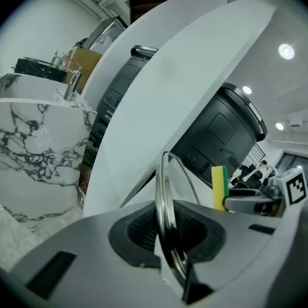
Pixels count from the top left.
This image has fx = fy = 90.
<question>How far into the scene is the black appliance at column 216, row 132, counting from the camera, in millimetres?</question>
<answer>approx. 438 millimetres</answer>
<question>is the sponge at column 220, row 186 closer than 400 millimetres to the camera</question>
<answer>yes</answer>
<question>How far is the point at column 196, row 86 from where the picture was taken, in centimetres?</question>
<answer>approx. 18.7 centimetres</answer>
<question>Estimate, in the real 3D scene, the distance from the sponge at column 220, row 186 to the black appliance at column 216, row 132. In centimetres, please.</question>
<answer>approx. 41.4 centimetres</answer>
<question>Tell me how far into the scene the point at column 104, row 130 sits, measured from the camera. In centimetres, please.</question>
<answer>approx. 71.2 centimetres</answer>
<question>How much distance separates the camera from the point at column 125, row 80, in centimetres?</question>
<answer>approx. 59.8 centimetres</answer>
